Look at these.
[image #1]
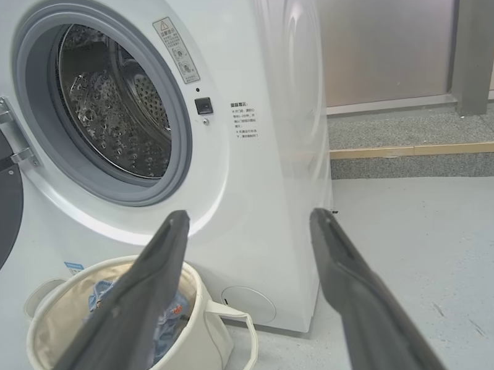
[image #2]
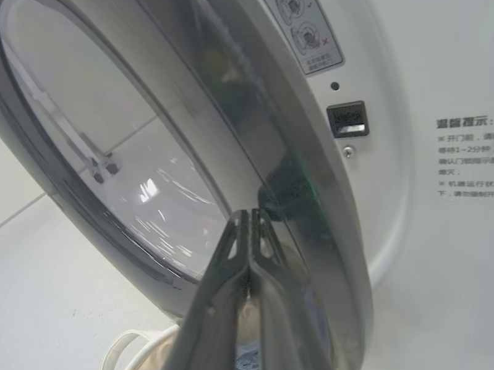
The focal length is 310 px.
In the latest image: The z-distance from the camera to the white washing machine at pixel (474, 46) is 125 millimetres.
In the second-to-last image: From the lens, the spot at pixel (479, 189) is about 901 millimetres away.
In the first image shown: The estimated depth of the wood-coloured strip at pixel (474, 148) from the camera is 917 millimetres.
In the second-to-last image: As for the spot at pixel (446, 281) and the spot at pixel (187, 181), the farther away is the spot at pixel (446, 281).
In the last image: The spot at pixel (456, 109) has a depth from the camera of 144 millimetres.
